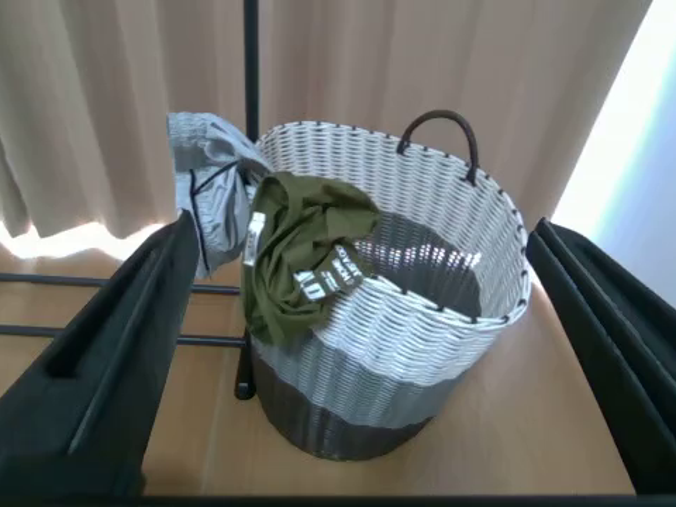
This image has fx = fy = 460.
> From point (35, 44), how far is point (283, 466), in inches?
Close to 35.2in.
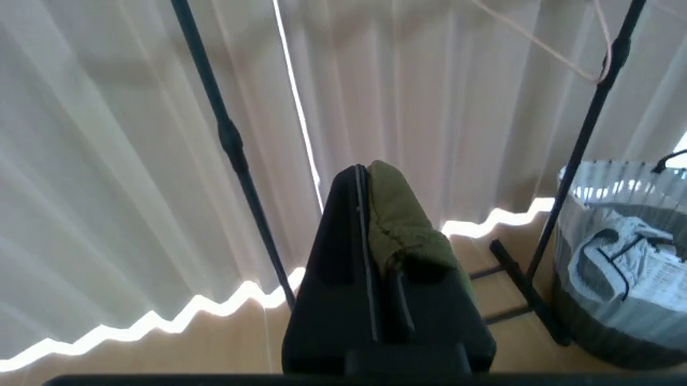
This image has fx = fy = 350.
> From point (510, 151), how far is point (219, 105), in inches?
Close to 36.6in.
